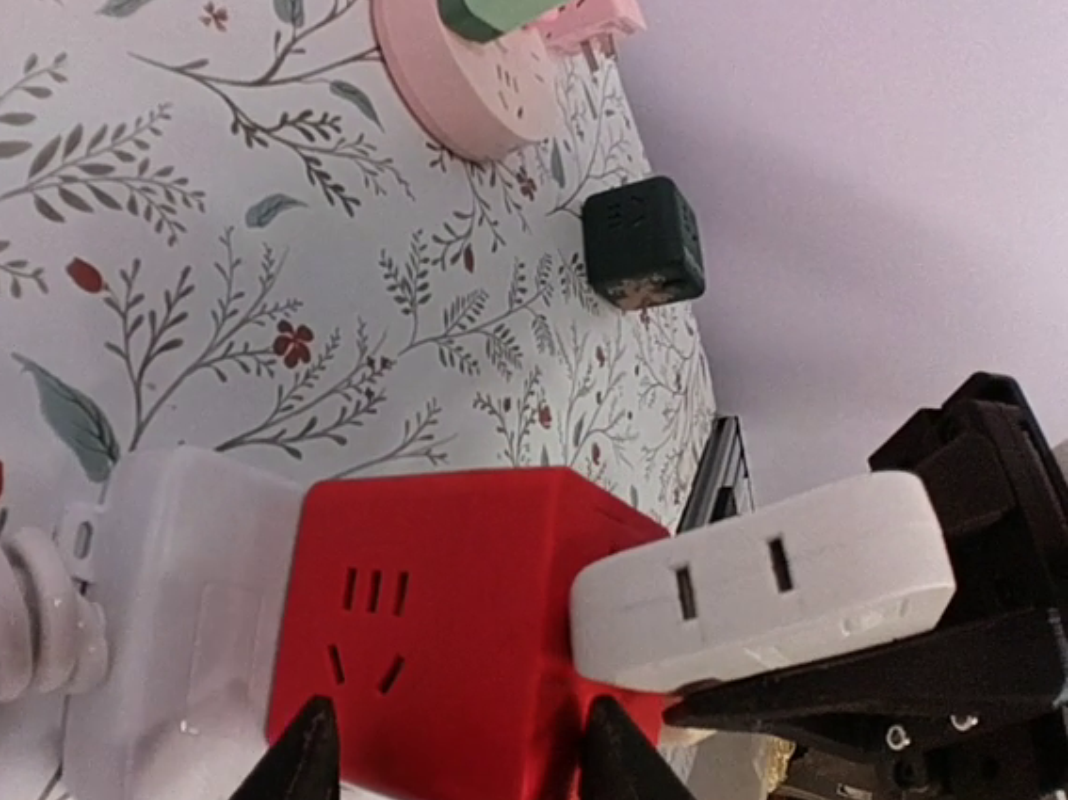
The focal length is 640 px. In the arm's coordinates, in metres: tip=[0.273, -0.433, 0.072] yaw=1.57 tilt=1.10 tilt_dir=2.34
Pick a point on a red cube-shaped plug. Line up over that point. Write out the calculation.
Red cube-shaped plug: pixel (428, 640)
Spot straight below the gripper: (461, 730)
Error right in the image ≈ -0.002 m
Error up in the image ≈ 0.014 m
Image right, in the arm's axes = (cos(yaw), sin(yaw)) = (cos(1.57), sin(1.57)) = (0.001, 1.000)
Image up, in the arm's axes = (-sin(yaw), cos(yaw)) = (-1.000, 0.001)
Move = error right × image right + error up × image up = -0.002 × (0.001, 1.000) + 0.014 × (-1.000, 0.001) = (-0.014, -0.002) m
Target = tip + move = (0.273, -0.433) + (-0.014, -0.002) = (0.259, -0.435) m
Length of the move = √((-0.014)² + (-0.002)²) = 0.014 m
Lined up before the move (within 0.02 m)? 0.014 < 0.02, so yes
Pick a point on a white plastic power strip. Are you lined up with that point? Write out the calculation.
White plastic power strip: pixel (176, 650)
Spot straight below the gripper: (461, 730)
Error right in the image ≈ -0.025 m
Error up in the image ≈ 0.009 m
Image right, in the arm's axes = (cos(yaw), sin(yaw)) = (cos(1.57), sin(1.57)) = (0.001, 1.000)
Image up, in the arm's axes = (-sin(yaw), cos(yaw)) = (-1.000, 0.001)
Move = error right × image right + error up × image up = -0.025 × (0.001, 1.000) + 0.009 × (-1.000, 0.001) = (-0.009, -0.025) m
Target = tip + move = (0.273, -0.433) + (-0.009, -0.025) = (0.264, -0.458) m
Length of the move = √((-0.009)² + (-0.025)²) = 0.027 m
Lined up (within 0.02 m)? 0.027 ≥ 0.02, so no
